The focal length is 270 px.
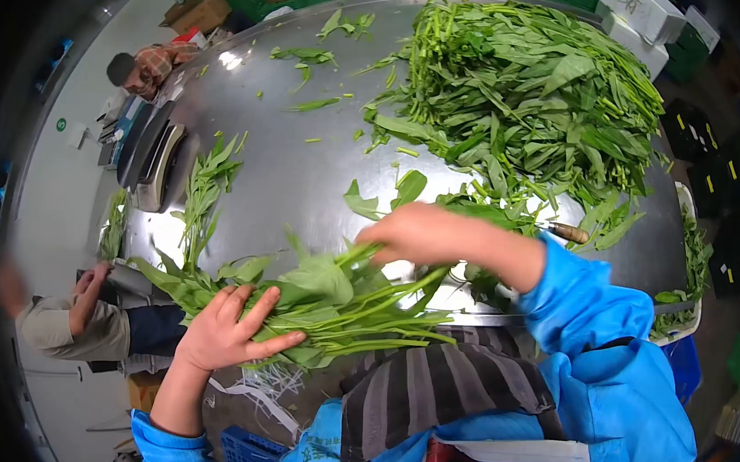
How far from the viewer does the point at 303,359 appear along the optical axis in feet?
0.853

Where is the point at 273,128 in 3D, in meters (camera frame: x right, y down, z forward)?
(-0.275, -0.289, 0.687)

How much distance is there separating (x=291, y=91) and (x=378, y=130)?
0.341 meters

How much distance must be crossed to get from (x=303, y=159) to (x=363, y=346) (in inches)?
18.87

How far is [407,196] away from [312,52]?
0.625 m

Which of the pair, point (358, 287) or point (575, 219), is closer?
point (358, 287)

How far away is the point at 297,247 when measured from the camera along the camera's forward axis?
1.569 ft

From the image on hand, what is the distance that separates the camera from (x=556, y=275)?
0.703 feet

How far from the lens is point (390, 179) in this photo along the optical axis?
56.1cm

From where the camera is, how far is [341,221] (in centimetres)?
56.6

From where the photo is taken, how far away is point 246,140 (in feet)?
2.337

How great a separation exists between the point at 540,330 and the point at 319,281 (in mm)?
259

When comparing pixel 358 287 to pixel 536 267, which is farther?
pixel 358 287

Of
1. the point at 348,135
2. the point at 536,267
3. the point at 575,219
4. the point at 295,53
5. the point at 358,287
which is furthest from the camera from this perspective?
the point at 295,53

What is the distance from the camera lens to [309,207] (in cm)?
59.6

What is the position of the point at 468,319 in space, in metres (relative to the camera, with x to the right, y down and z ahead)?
(0.171, 0.155, 0.427)

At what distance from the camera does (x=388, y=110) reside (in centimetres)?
60.0

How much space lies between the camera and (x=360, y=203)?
56.3 centimetres

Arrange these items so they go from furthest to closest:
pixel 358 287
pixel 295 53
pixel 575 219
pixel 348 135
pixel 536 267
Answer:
pixel 295 53, pixel 348 135, pixel 575 219, pixel 358 287, pixel 536 267

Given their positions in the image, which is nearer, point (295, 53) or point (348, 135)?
point (348, 135)

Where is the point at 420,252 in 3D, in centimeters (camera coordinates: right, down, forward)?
(5.2, 2.2, 27.1)

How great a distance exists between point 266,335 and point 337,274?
103 mm

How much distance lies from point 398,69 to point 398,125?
223 mm
